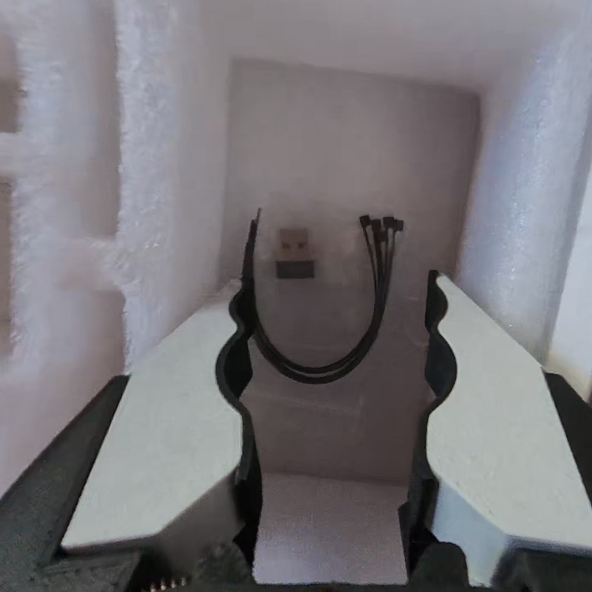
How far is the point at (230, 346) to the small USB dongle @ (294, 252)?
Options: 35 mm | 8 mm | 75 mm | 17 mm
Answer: 75 mm
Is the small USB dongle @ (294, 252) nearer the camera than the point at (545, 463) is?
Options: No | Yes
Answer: No
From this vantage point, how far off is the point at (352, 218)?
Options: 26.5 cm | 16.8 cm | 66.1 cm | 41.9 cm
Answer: 16.8 cm
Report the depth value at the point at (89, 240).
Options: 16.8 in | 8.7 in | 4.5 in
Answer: 4.5 in
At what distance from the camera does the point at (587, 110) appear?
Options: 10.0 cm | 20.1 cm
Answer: 10.0 cm
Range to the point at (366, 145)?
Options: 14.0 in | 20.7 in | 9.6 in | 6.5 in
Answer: 6.5 in
